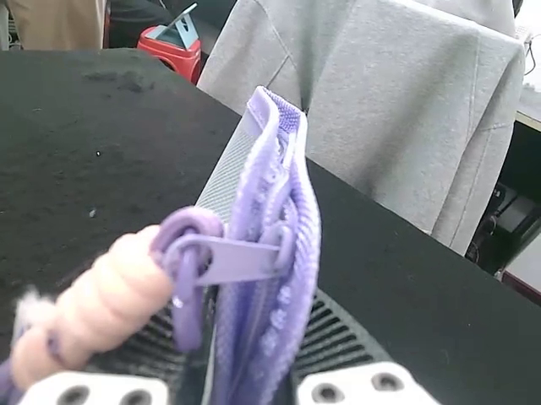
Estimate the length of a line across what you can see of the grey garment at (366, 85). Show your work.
Physical span ≈ 51.1 cm
Edge pixels: (230, 17), (505, 155)
Apparent span = √((505 − 230)² + (155 − 17)²) = 308 px
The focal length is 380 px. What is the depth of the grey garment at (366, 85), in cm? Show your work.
Distance from the camera = focal length × physical span ÷ apparent span = 380 × 51.1 ÷ 308 = 63.0 cm
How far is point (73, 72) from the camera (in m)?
0.588
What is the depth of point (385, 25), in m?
0.576
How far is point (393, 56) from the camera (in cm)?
58.4
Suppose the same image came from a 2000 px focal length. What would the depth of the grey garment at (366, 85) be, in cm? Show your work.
Distance from the camera = focal length × physical span ÷ apparent span = 2000 × 51.1 ÷ 308 = 331.8 cm
